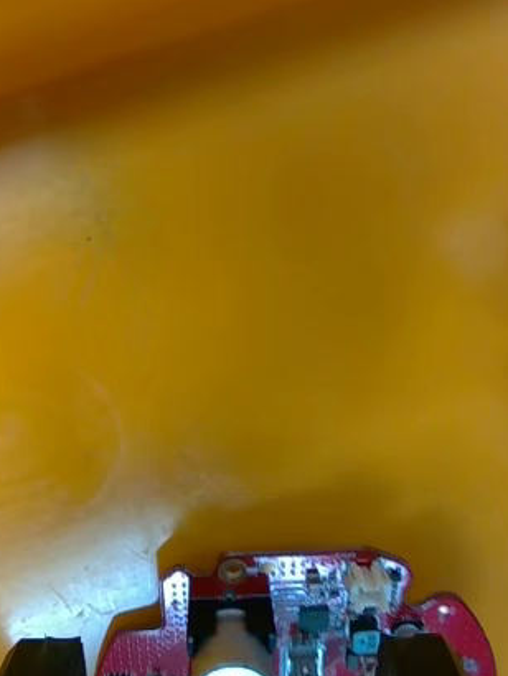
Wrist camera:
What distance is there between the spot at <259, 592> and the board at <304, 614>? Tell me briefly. Around 10 millimeters.
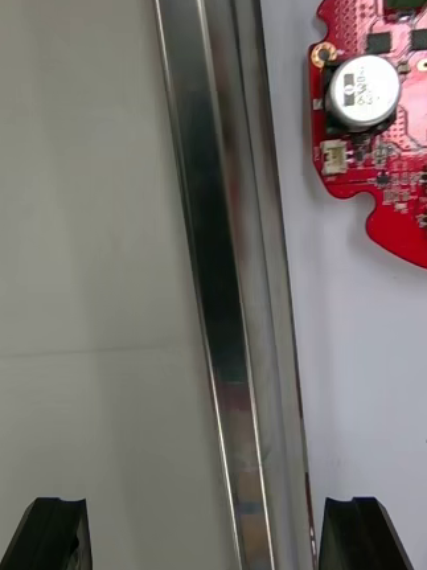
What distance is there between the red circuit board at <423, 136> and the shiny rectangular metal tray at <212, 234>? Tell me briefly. Around 59 millimeters.
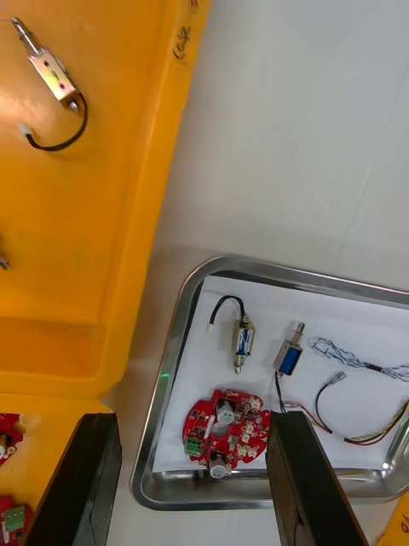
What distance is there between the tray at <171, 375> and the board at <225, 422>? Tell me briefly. Around 75 millimeters.
